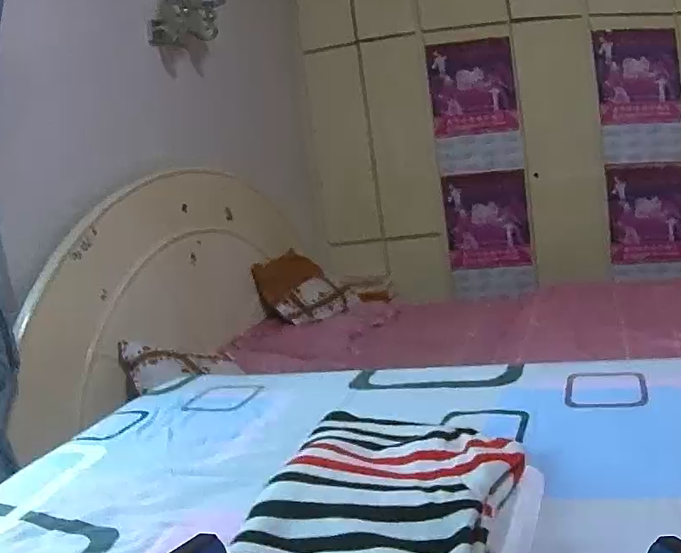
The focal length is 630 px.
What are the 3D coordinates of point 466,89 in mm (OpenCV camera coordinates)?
(547, -872, 2806)

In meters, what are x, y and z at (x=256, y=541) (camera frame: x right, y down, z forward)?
(-0.075, 0.217, 0.495)

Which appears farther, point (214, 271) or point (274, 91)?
point (274, 91)

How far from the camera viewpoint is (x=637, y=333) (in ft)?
5.339

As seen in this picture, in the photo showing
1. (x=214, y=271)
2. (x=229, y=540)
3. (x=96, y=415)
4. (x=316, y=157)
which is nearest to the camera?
(x=229, y=540)

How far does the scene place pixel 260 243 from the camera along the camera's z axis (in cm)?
242.2

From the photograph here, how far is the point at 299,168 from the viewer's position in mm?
2890

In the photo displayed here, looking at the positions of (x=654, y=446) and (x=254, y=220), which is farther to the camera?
(x=254, y=220)

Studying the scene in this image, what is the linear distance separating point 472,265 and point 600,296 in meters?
0.945

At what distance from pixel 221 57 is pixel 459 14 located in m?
1.118

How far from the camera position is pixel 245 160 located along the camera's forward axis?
2.456 metres

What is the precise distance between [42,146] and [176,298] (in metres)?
0.632

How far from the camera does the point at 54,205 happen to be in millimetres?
1525

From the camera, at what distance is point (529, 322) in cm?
191.0

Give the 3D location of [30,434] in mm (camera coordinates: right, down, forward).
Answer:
(-714, 322, 1289)

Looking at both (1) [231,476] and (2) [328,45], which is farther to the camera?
(2) [328,45]

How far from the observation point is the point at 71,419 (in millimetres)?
1415

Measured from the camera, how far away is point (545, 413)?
73.1 centimetres

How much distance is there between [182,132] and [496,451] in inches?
70.03

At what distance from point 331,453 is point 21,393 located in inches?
38.48

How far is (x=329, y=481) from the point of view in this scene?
55.4 cm

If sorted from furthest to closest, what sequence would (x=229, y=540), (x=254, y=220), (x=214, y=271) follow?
1. (x=254, y=220)
2. (x=214, y=271)
3. (x=229, y=540)

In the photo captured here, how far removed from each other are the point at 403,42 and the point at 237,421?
2.406 m
